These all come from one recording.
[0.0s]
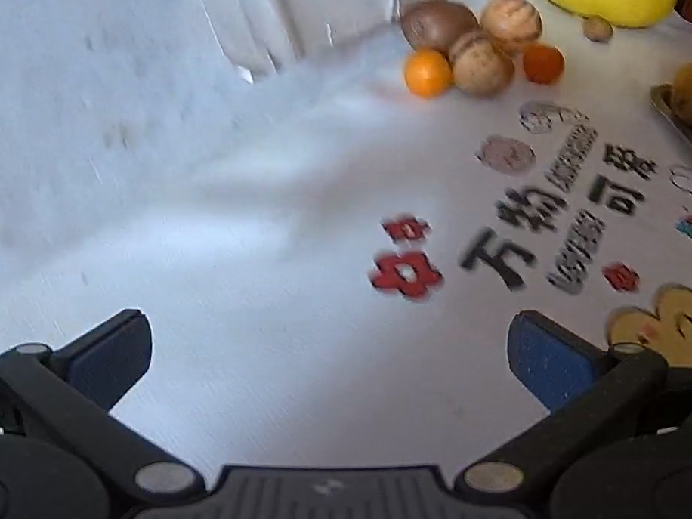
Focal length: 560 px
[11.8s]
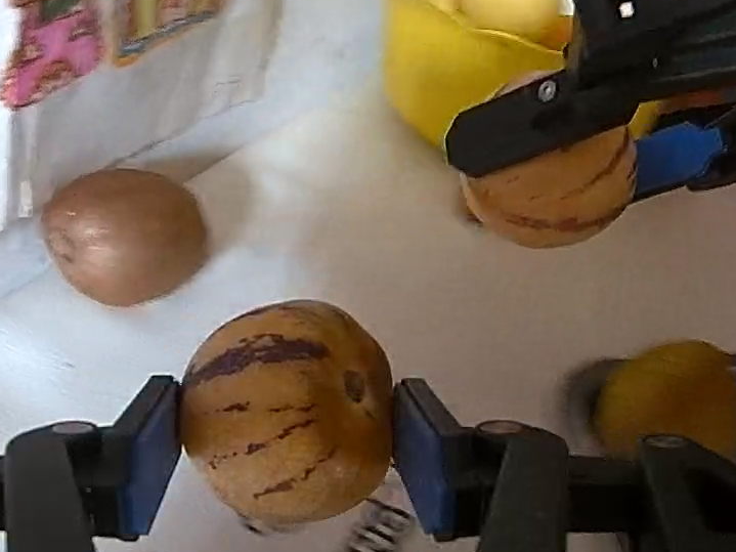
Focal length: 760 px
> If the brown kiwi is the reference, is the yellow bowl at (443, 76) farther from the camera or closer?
farther
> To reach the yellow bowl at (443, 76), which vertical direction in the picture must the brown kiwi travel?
up
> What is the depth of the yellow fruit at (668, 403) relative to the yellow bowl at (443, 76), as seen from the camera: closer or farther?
closer
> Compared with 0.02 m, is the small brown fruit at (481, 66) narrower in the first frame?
no
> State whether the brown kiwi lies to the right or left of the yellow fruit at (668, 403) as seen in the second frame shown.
left
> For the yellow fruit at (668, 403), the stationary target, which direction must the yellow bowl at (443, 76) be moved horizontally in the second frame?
right
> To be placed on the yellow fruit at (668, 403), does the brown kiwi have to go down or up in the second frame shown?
down
